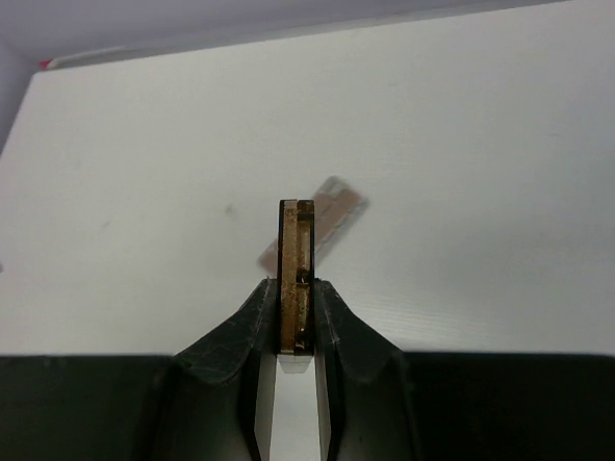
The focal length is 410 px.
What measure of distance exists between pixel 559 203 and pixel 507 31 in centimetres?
20.9

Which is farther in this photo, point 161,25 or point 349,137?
point 161,25

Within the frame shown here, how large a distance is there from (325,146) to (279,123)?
74 mm

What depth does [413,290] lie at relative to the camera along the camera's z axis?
1.291ft

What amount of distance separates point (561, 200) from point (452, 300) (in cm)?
13.5

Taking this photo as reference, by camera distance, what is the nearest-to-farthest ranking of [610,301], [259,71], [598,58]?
[610,301]
[598,58]
[259,71]

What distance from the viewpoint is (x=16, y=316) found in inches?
21.56

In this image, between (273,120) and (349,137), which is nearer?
(349,137)

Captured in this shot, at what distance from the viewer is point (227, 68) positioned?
57.6 centimetres

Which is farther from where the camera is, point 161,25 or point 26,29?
point 26,29

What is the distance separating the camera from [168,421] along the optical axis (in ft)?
0.12

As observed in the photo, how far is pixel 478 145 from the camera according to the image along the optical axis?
0.42 meters

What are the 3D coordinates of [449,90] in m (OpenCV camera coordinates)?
(0.155, -0.154, 0.453)

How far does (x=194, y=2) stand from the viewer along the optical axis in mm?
579

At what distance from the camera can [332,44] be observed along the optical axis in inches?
20.81

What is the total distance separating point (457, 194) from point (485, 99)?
0.367ft

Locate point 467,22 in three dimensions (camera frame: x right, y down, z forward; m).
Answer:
(0.184, -0.240, 0.473)

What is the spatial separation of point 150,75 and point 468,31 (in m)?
0.46

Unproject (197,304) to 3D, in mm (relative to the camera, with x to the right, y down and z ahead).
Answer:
(-126, 84, 464)

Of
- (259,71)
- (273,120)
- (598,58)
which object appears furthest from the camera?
(259,71)

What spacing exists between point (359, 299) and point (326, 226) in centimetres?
8.3

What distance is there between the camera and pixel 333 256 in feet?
1.41

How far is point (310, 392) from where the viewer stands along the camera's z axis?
1.286ft
